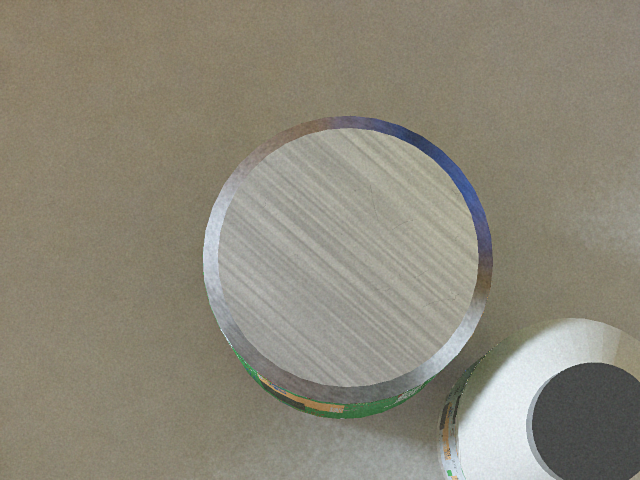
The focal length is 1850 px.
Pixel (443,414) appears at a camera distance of 55.1 centimetres.
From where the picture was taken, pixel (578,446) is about 44.0 centimetres away.
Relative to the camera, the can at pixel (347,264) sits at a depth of 46.8 centimetres.
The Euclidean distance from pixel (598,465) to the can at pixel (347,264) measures 8.1 centimetres.
